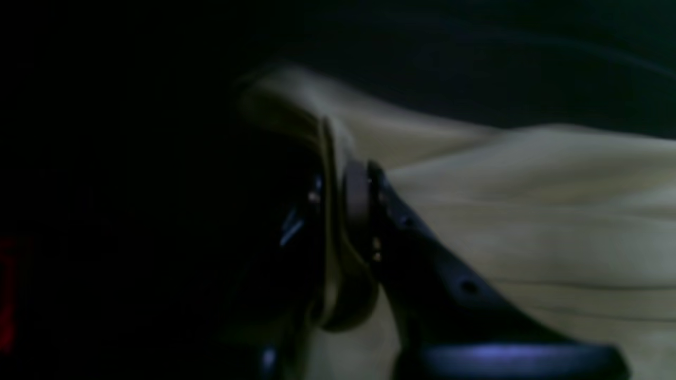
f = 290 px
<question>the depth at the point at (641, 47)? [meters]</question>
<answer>0.213</answer>
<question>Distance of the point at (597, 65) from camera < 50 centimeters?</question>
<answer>yes</answer>
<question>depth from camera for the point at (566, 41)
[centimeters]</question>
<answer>21.0</answer>
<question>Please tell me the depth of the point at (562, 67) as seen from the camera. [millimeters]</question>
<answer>205</answer>
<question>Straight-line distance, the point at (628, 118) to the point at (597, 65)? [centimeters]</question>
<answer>4.4</answer>
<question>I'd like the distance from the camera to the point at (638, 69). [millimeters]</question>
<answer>208</answer>
